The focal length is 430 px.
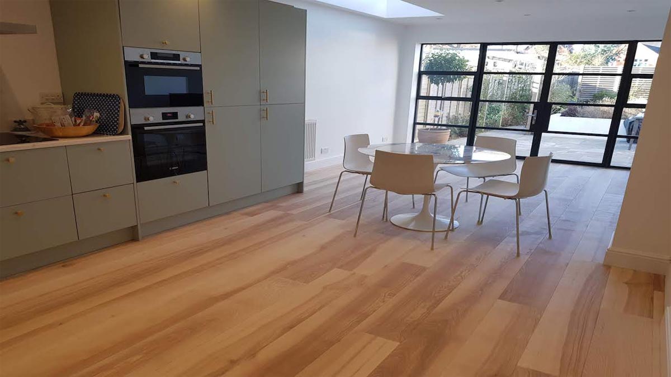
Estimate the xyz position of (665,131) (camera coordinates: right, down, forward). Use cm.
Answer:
(217, -37, 280)

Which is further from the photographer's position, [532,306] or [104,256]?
[104,256]

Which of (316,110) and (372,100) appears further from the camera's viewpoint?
(372,100)

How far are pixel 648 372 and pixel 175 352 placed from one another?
2.18 meters

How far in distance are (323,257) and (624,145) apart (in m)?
6.11

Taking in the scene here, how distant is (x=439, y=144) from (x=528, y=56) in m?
4.26

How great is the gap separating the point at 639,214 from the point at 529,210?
1469mm

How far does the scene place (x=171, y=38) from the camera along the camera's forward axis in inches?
129

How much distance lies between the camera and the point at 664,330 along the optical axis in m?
2.21

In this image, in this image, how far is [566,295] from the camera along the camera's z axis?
2656 mm

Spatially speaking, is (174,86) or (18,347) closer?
(18,347)

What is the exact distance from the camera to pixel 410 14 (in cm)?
675

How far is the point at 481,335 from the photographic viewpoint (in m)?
2.21

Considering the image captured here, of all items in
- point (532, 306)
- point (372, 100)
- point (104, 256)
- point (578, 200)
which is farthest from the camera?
point (372, 100)

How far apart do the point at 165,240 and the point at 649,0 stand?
581 cm

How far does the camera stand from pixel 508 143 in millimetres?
4223

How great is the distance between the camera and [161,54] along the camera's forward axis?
3.22 meters

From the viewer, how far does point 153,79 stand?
127 inches

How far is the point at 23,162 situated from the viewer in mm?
2564

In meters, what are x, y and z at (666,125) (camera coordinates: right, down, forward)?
(2.17, -0.41, 2.78)

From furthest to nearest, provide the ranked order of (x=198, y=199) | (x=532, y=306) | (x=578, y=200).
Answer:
1. (x=578, y=200)
2. (x=198, y=199)
3. (x=532, y=306)

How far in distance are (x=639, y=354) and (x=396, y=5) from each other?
609 centimetres

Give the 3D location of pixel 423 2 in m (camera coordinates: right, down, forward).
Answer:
(1.09, -2.33, 5.32)
